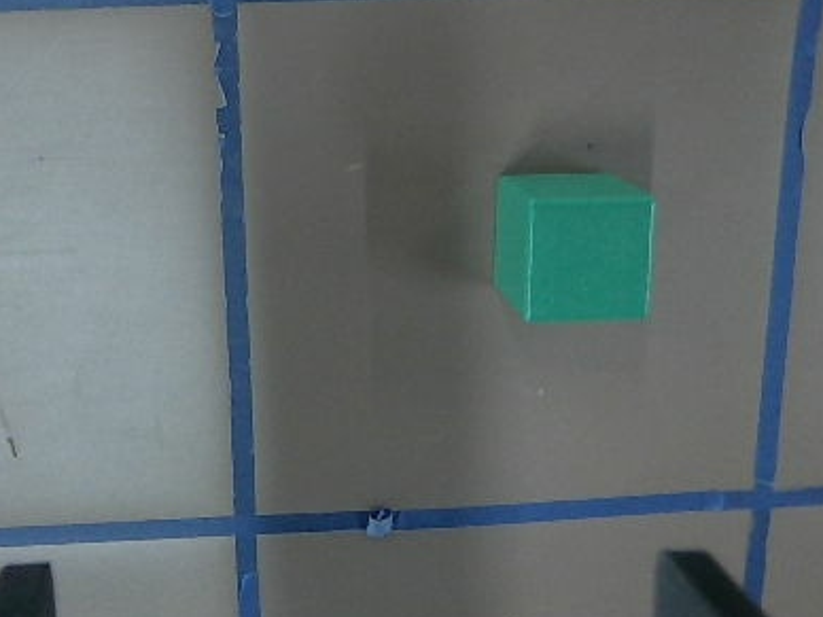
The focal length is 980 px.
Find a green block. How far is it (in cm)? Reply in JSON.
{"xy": [573, 232], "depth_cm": 38.4}
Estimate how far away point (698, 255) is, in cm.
43.2
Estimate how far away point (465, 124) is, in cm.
41.5
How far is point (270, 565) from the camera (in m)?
0.461
